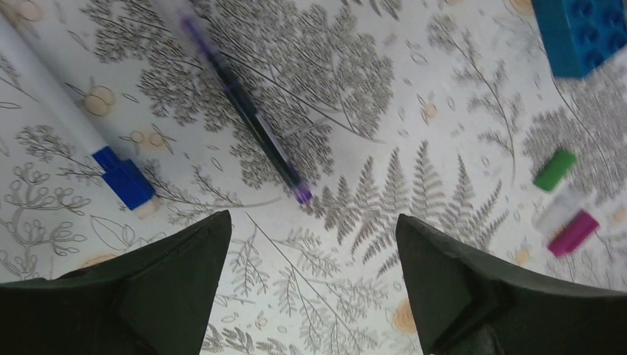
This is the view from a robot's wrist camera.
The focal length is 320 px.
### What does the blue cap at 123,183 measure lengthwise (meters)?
approximately 0.032 meters

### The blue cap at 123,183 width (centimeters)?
approximately 1.5 centimeters

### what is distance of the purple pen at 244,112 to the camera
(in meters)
approximately 0.165 meters

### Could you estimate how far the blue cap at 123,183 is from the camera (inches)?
approximately 6.2 inches

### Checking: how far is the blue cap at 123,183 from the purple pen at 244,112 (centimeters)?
approximately 7.0 centimeters

